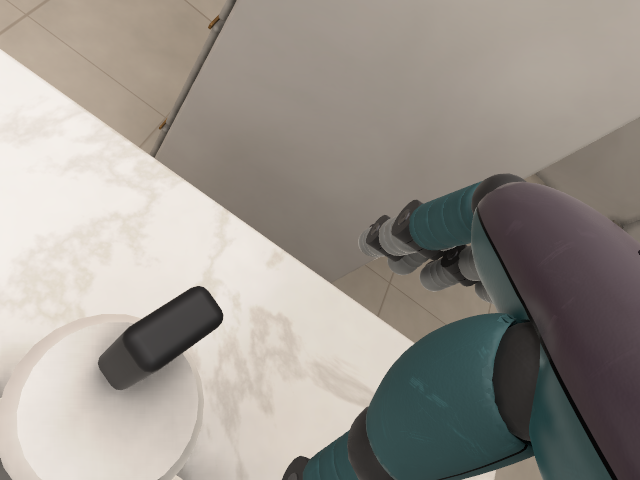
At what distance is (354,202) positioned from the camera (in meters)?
0.882

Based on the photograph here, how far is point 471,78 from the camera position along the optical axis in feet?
2.046

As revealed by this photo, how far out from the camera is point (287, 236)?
3.412ft

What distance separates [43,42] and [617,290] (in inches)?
57.02

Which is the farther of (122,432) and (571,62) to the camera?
(571,62)

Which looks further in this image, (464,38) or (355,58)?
(355,58)

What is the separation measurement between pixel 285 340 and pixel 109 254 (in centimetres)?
15.5

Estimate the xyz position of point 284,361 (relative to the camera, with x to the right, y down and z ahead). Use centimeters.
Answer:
(-2.9, 10.0, 41.4)

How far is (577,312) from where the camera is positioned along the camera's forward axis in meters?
0.086

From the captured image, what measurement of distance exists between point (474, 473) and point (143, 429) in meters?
0.122

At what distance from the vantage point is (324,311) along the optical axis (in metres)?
0.452

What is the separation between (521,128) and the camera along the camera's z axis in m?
0.651

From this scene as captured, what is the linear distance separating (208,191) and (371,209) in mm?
351

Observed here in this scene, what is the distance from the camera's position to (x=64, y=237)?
360 millimetres

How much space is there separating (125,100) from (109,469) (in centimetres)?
128.2

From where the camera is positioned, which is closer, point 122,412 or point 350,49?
point 122,412

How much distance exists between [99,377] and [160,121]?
1252 mm

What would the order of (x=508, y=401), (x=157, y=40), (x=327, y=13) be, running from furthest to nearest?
(x=157, y=40) > (x=327, y=13) > (x=508, y=401)

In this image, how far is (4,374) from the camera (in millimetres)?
313

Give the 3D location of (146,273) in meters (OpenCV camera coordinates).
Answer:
(-0.132, 0.025, 0.381)

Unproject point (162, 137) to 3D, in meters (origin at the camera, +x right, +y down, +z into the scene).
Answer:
(-0.309, -0.201, 0.986)

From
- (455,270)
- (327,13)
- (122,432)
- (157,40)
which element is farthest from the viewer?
(157,40)

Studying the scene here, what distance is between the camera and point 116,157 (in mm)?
402
